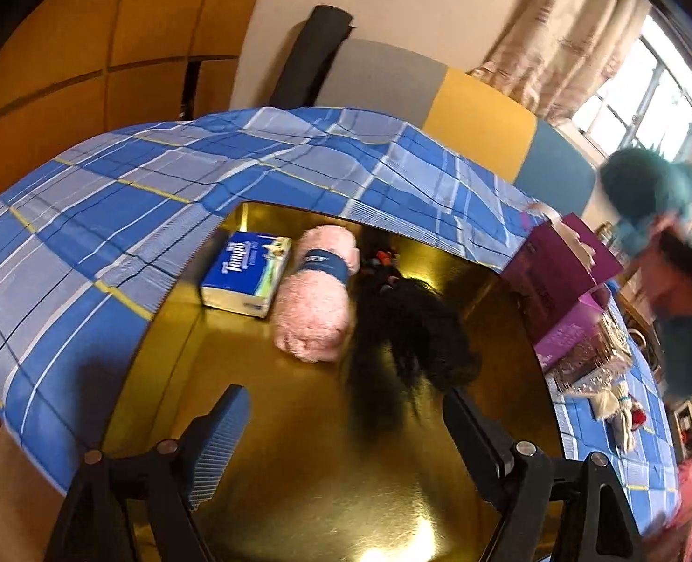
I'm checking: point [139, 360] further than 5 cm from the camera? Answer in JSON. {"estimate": true}
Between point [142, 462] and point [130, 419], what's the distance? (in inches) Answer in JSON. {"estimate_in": 2.9}
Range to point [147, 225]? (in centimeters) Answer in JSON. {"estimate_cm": 26.1}
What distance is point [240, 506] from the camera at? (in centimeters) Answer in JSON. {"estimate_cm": 11.5}
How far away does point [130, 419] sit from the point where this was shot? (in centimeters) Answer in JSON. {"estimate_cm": 10.1}
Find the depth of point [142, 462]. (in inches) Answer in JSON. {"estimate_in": 2.1}
